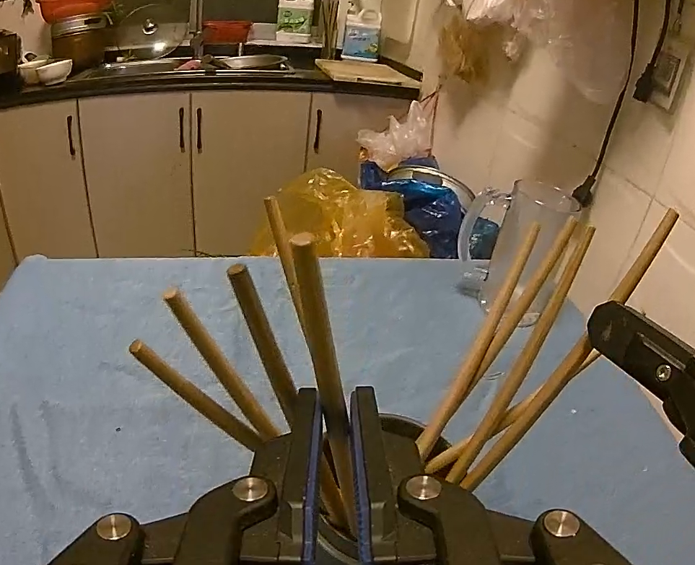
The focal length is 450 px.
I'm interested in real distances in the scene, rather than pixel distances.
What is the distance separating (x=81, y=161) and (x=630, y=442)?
1492 mm

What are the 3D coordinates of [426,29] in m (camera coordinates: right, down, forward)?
(0.246, -0.777, 1.194)

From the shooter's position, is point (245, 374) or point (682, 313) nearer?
point (245, 374)

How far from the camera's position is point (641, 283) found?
54.6cm

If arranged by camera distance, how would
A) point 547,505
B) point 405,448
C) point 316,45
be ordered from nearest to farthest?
point 405,448 → point 547,505 → point 316,45

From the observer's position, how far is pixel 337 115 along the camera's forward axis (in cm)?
129.3

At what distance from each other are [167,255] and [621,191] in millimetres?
1365

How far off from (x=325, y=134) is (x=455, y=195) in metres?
0.59

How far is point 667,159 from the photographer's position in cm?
48.0

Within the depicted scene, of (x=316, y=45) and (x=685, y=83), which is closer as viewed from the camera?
(x=685, y=83)

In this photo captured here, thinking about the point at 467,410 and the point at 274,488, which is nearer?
the point at 274,488

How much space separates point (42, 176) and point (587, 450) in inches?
60.90

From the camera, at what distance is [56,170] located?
117.4 centimetres

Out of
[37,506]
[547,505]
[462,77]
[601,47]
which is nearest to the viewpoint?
[37,506]

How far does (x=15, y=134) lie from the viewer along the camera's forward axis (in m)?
1.06

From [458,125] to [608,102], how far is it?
1.849 ft

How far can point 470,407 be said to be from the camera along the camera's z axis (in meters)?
0.37

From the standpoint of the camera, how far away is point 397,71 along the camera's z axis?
139.0cm

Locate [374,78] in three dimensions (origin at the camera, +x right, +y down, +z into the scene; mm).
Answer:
(85, -617, 1242)

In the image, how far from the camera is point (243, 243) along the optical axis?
4.905 ft

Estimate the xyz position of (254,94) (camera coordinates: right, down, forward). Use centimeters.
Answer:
(-27.1, -55.3, 120.5)

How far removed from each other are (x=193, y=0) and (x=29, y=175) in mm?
945

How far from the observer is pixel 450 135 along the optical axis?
1117mm
